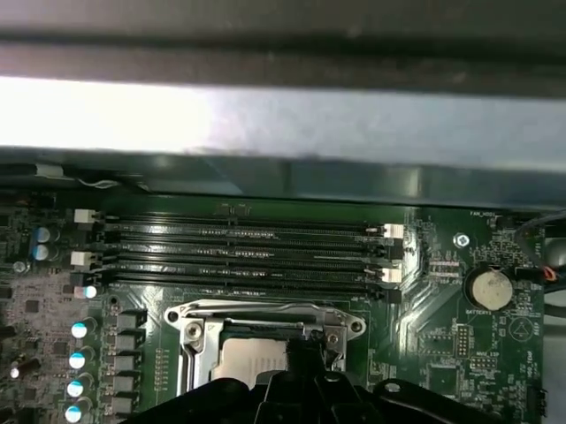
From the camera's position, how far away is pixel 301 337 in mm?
171

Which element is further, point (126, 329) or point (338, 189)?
point (126, 329)

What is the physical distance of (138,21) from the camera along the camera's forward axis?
3.1cm

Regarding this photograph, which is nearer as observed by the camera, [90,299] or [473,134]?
[473,134]

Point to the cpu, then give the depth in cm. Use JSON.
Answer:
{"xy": [253, 358], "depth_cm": 17.2}

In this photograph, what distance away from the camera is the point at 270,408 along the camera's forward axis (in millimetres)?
87

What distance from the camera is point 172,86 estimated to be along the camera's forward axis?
32 millimetres

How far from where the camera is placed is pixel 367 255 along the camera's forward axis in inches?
6.96

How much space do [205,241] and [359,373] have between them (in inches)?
4.09

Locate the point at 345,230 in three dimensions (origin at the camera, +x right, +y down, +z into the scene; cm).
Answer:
(3.2, 0.7, 17.9)

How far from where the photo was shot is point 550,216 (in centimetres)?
17.5

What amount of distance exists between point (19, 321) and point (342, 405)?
0.584ft

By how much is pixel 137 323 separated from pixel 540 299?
20.7 cm

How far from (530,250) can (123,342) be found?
0.691 feet

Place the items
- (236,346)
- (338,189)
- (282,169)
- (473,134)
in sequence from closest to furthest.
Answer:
(473,134), (282,169), (338,189), (236,346)

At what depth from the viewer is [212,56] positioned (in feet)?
0.105

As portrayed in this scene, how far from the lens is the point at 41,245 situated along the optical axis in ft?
0.579

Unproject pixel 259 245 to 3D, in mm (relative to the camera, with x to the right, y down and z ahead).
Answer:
(-11, 14, 180)
